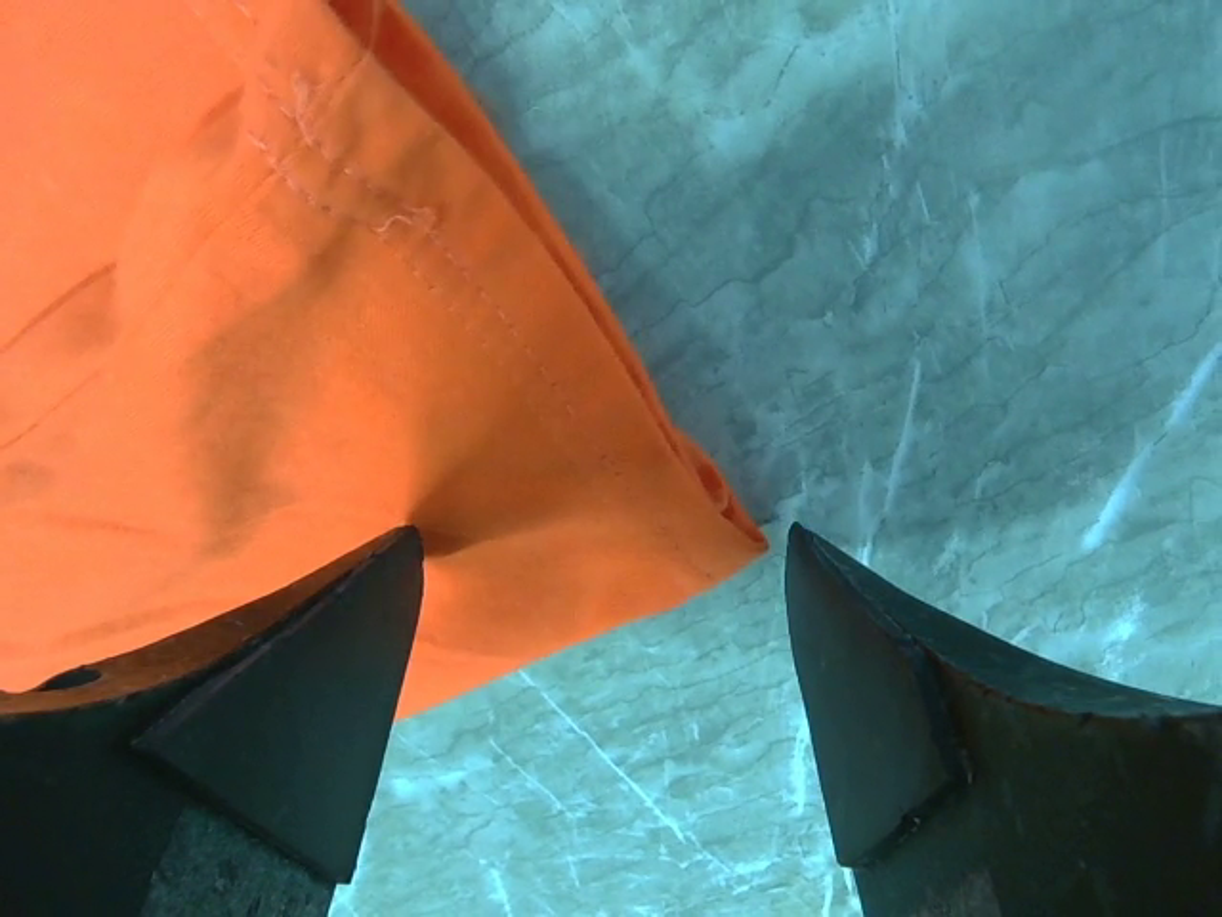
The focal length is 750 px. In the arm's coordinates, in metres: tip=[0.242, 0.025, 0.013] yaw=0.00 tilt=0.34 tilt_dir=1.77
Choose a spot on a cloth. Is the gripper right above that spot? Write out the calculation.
Cloth: pixel (302, 323)
Going straight down, the gripper lands at: (600, 542)
Gap right in the image ≈ -0.051 m
Gap up in the image ≈ 0.045 m
Image right, in the arm's axes = (cos(yaw), sin(yaw)) = (cos(0.00), sin(0.00)) = (1.000, 0.000)
Image up, in the arm's axes = (-sin(yaw), cos(yaw)) = (0.000, 1.000)
Move = gap right * image right + gap up * image up = -0.051 * (1.000, 0.000) + 0.045 * (0.000, 1.000) = (-0.051, 0.045) m
New position = tip + move = (0.242, 0.025) + (-0.051, 0.045) = (0.191, 0.070) m
Distance to move = sqrt((-0.051)^2 + 0.045^2) = 0.068 m
Lined up (within 0.02 m)? 0.068 >= 0.02, so no
